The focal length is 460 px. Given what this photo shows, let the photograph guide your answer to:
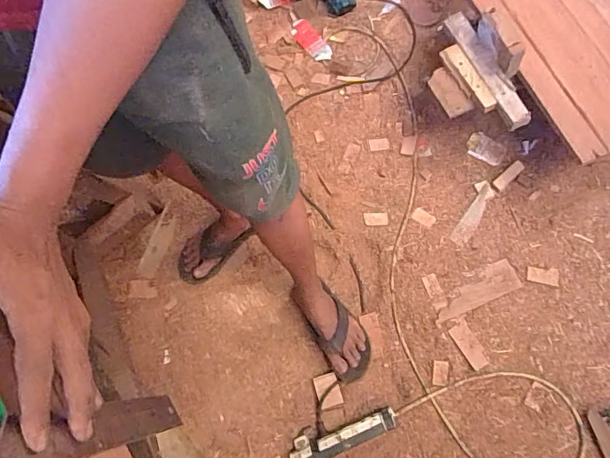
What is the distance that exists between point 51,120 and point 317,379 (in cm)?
92.0

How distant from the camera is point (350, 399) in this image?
3.556 ft

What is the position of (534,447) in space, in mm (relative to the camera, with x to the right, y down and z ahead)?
(520, 494, 1015)

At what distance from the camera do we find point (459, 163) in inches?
50.68

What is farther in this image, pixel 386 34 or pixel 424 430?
pixel 386 34

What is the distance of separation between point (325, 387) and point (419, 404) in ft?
0.726

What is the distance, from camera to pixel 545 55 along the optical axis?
3.812ft

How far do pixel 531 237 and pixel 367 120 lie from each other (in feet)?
1.813

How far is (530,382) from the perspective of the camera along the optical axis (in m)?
1.054

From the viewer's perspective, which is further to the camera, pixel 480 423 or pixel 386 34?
pixel 386 34

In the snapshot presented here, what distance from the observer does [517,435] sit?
3.356ft

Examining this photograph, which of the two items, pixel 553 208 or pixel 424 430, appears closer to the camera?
pixel 424 430

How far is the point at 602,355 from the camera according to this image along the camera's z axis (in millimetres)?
1087

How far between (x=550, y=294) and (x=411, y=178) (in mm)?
462

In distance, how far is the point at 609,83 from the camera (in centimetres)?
108.8

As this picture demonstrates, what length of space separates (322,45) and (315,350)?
0.926 metres

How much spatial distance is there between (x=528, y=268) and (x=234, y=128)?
0.923m

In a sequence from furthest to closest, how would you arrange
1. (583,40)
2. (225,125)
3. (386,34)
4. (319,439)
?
(386,34), (583,40), (319,439), (225,125)

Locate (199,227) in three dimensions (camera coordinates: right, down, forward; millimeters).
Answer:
(-283, -3, 1255)

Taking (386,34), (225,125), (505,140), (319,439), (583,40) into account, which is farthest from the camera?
(386,34)

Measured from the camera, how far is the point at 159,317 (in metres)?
1.186

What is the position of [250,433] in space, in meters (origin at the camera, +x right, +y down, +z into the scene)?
(-0.126, 0.481, 1.079)

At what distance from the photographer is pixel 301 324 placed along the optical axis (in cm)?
116.3
